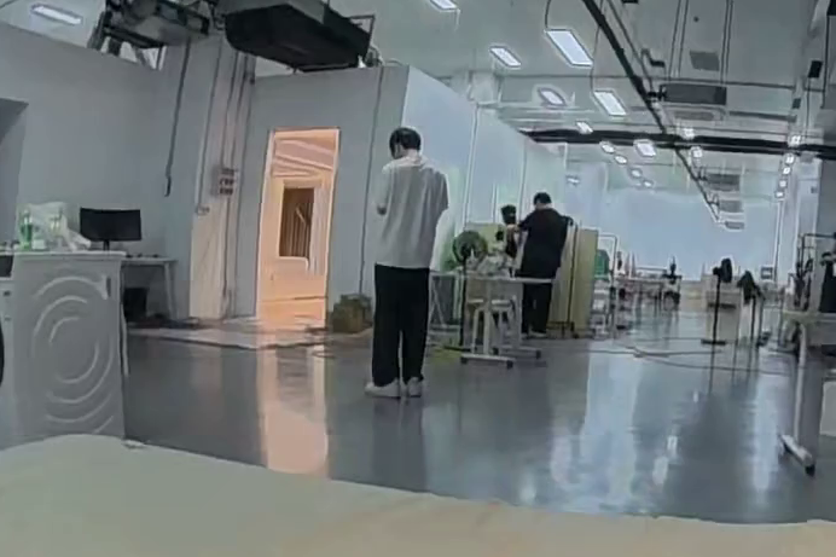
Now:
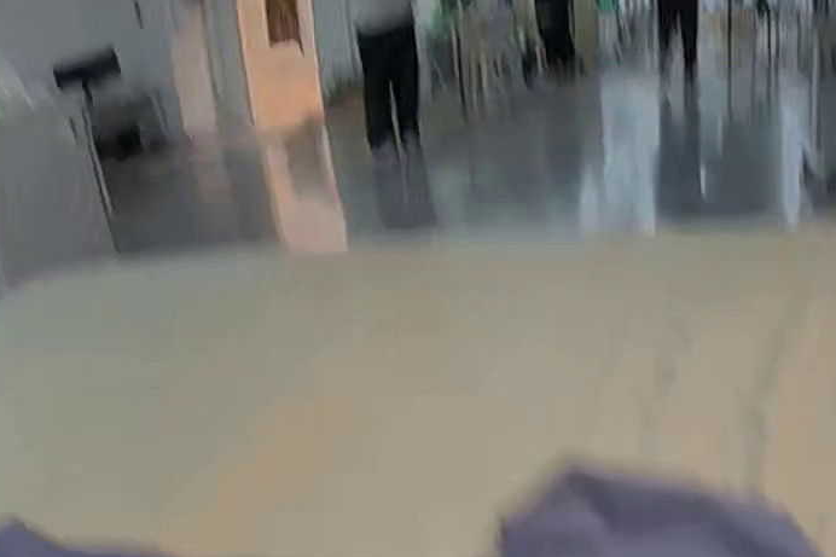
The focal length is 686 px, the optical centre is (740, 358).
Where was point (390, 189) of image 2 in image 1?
[387, 422]
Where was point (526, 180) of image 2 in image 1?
[509, 429]
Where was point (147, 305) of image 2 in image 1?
[211, 502]
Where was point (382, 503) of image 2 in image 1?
out of view
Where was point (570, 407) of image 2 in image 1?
out of view
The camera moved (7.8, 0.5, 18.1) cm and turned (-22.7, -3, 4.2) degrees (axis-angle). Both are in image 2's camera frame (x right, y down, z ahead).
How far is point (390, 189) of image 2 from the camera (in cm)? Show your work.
Same point in image 1: (387, 422)
Lens distortion: too large to triangulate
Depth by eye ≈ 337.5 cm
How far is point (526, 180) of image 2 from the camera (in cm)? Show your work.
Same point in image 1: (509, 429)
Lens distortion: too large to triangulate
Depth by eye ≈ 332.4 cm
